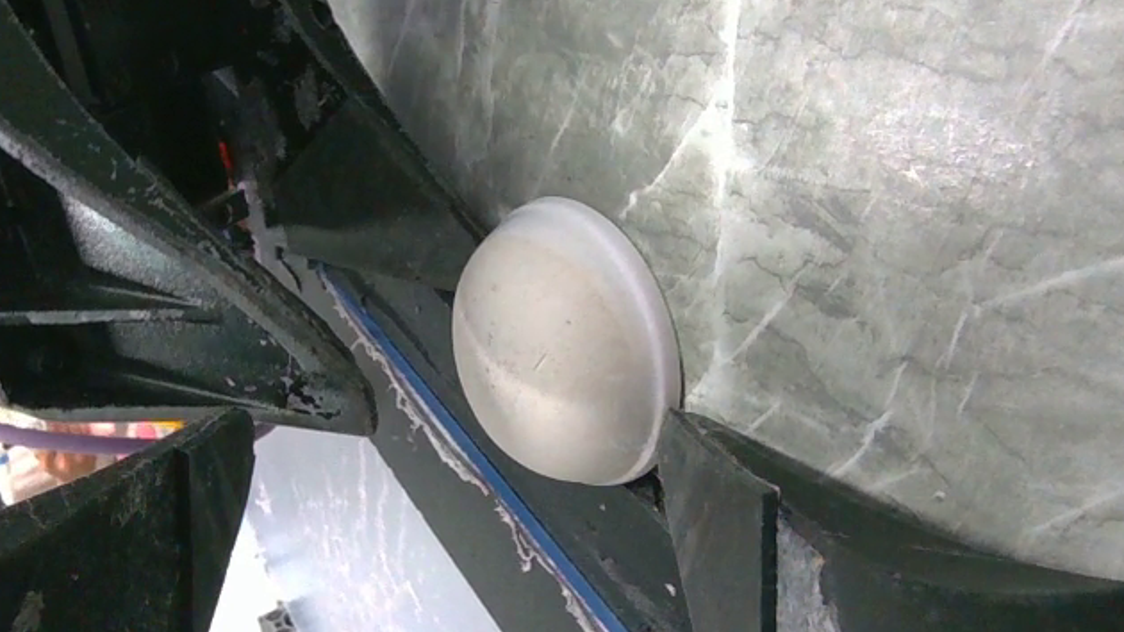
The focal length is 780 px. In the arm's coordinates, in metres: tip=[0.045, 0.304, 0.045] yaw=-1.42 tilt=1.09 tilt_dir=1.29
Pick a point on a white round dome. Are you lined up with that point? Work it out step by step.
White round dome: at (564, 340)
Where the gripper would land, going straight down: (548, 402)
Gap right in the picture ≈ 0.001 m
Gap up in the picture ≈ 0.014 m
Picture right, in the arm's axes = (cos(yaw), sin(yaw)) = (cos(-1.42), sin(-1.42)) = (0.150, -0.989)
Picture up, in the arm's axes = (-sin(yaw), cos(yaw)) = (0.989, 0.150)
Move = gap right * picture right + gap up * picture up = 0.001 * (0.150, -0.989) + 0.014 * (0.989, 0.150) = (0.014, 0.001) m
Target = tip + move = (0.045, 0.304) + (0.014, 0.001) = (0.059, 0.305) m
Length of the move = sqrt(0.014^2 + 0.001^2) = 0.014 m
Lined up (within 0.02 m)? 0.014 < 0.02, so yes
